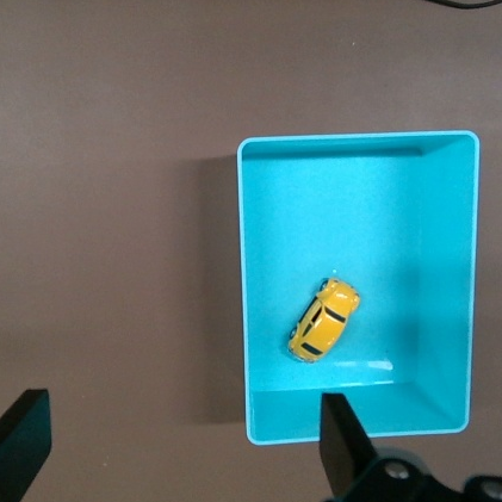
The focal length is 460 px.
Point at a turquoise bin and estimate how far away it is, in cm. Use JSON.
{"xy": [372, 210], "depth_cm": 56.1}
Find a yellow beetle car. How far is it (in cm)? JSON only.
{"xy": [318, 329], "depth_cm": 54.5}
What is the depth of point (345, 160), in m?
0.55
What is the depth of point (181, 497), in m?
0.60
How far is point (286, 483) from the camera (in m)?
0.60
